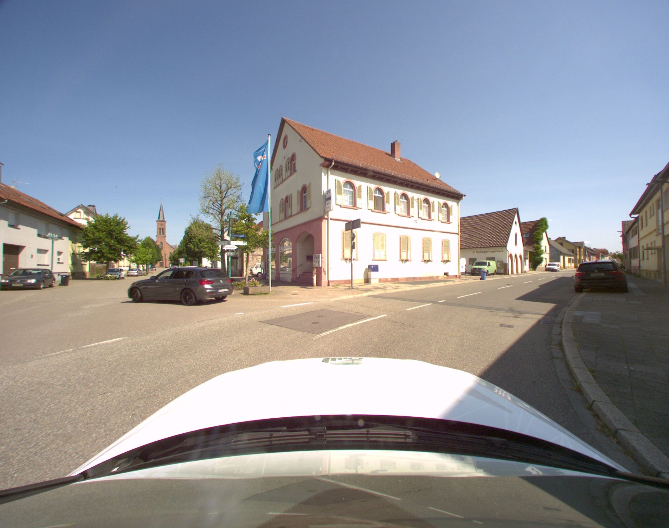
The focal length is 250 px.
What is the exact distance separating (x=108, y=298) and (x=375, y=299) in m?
13.7

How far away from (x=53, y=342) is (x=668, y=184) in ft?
93.0

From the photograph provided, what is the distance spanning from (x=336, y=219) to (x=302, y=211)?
125 inches

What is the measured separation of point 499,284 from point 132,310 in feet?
72.5

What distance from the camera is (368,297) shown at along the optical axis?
1202cm

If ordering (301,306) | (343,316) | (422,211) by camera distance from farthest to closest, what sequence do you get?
(422,211) > (301,306) > (343,316)

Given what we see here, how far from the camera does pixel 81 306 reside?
9877 millimetres

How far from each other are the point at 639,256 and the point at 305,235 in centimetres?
3510

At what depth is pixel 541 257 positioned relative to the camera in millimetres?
51087

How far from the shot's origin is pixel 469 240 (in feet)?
128

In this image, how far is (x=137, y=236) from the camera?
3578 centimetres

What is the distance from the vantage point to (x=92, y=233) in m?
30.9

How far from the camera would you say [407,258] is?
20822mm

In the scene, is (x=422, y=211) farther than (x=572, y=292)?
Yes

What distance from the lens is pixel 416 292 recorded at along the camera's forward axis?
1422 centimetres

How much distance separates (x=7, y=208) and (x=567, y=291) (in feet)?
129

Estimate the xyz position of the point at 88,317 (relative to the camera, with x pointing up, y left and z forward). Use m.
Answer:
(-1.63, 7.49, 7.49)

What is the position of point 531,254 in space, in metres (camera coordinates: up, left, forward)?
(1.64, -40.36, 52.53)

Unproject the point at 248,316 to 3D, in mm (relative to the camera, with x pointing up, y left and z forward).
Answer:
(-1602, 2714, 7518)

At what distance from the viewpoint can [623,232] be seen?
39.2 metres

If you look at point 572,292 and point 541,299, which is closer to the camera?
point 541,299

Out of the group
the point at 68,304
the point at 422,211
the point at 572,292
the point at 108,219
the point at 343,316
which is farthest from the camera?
the point at 108,219

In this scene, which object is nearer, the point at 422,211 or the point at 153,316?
the point at 153,316
